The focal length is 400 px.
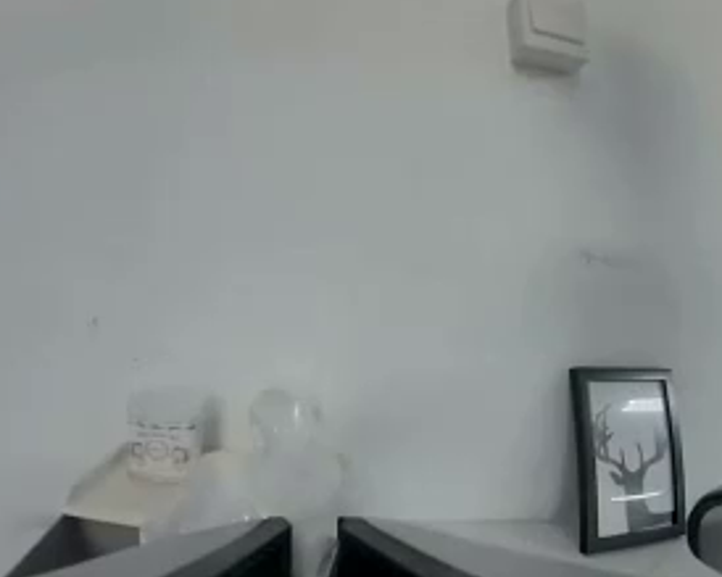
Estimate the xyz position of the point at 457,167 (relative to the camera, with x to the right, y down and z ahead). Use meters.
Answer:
(0.106, -0.133, 0.431)

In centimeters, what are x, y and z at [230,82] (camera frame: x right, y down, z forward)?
(-14.2, -23.5, 41.2)

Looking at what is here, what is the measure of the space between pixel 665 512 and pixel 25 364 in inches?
30.98

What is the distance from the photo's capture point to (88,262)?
391mm

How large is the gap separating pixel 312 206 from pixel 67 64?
0.374 m

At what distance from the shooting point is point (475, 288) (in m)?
0.429

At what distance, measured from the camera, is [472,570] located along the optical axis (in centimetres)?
7.3

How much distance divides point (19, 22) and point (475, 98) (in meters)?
0.619

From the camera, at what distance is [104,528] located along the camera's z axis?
0.831ft

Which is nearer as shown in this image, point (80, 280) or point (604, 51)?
point (80, 280)

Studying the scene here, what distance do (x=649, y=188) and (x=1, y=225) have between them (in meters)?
0.811

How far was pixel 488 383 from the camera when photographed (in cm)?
42.7

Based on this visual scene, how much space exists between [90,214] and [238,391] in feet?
0.871

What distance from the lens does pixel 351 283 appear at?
1.368ft

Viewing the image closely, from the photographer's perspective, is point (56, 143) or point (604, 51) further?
point (604, 51)

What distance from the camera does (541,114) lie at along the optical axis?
44.2 cm

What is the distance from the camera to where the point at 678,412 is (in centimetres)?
42.0

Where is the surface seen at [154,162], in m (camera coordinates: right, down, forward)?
(-0.227, -0.146, 0.402)

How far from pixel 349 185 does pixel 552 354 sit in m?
0.294

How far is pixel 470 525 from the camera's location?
40.7 cm
